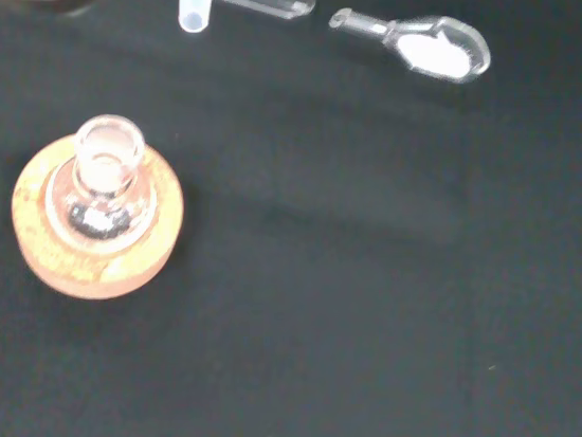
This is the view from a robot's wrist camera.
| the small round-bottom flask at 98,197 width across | 3.1in. |
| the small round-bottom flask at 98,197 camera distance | 11.0in. |
